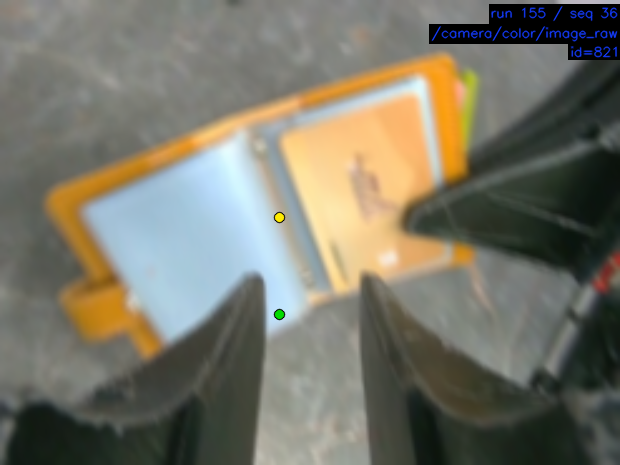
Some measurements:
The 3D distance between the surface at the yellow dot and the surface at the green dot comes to 4.7cm.
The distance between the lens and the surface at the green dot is 24.4cm.
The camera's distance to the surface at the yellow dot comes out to 22.3cm.
